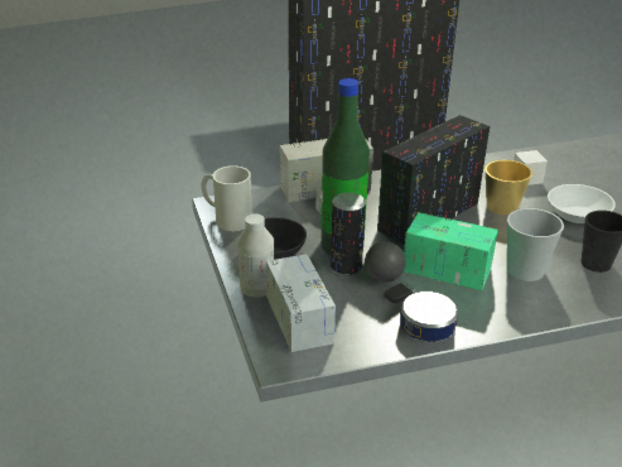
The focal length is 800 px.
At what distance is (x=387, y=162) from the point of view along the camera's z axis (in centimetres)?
136.9

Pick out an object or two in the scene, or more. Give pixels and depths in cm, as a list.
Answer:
- can [428,317]: 119.7 cm
- bowl [578,201]: 152.8 cm
- bottle [343,158]: 128.5 cm

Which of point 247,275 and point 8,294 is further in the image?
point 8,294

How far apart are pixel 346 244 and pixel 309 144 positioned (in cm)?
30.7

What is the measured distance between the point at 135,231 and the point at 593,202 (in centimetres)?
157.5

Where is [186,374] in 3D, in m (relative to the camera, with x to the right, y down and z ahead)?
(-0.328, 0.370, 2.072)

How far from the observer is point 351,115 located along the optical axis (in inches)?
49.96

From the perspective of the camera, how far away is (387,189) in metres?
1.395

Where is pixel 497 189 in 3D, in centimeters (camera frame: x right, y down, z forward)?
(33.4, -7.7, 147.3)

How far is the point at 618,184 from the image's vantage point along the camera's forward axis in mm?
1597

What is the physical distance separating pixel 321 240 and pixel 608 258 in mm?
470

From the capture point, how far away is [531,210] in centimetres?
134.1

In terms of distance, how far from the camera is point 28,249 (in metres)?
2.549

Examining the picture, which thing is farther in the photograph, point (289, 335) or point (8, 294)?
point (8, 294)

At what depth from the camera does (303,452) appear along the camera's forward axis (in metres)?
1.859

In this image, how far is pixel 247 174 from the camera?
1.440 metres

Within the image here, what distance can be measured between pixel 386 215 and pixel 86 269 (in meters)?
1.340

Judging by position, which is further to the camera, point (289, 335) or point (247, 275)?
point (247, 275)
